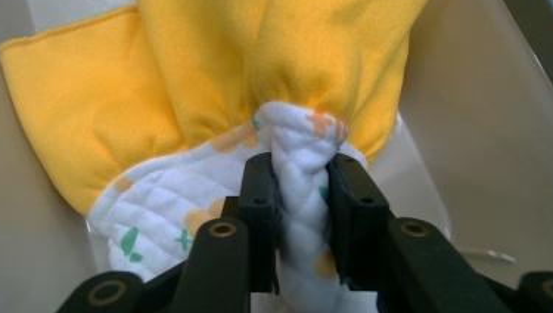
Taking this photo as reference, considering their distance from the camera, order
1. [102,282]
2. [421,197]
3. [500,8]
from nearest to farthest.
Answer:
[102,282] → [500,8] → [421,197]

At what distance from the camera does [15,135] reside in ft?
0.403

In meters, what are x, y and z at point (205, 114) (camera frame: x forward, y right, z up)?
(0.114, -0.025, 0.015)

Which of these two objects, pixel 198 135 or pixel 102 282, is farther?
pixel 198 135

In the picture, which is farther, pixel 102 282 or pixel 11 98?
pixel 11 98

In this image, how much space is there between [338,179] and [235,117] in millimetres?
38

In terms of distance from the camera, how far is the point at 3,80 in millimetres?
128

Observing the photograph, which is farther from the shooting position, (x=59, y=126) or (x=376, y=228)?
(x=59, y=126)

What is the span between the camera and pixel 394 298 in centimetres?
7.0

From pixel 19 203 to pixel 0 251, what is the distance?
0.021 metres

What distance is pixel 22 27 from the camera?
0.158 m

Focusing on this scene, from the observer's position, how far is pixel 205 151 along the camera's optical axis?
10.9 cm

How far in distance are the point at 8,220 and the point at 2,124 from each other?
0.128 ft

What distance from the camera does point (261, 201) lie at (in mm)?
77

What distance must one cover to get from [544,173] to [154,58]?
0.155 meters

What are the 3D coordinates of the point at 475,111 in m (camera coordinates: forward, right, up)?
(0.134, 0.082, 0.018)

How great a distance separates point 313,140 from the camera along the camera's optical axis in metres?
0.085

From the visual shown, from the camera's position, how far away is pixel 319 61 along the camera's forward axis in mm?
77

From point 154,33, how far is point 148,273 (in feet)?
0.289

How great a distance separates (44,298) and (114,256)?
25 mm

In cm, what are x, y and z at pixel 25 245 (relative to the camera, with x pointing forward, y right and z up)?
(10.8, -8.8, -3.1)

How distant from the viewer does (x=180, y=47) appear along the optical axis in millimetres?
120

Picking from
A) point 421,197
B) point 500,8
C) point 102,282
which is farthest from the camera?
point 421,197
